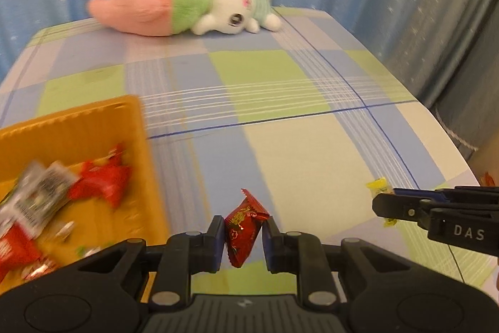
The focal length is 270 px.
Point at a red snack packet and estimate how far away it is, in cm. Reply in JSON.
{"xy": [244, 222], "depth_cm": 14.7}
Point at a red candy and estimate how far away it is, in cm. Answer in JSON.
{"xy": [107, 181], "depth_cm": 24.1}
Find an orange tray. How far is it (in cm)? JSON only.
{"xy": [73, 136], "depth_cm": 25.7}
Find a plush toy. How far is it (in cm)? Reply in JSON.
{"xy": [168, 1], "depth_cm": 38.6}
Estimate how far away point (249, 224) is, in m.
0.146
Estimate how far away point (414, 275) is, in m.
0.062
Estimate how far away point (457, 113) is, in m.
1.013
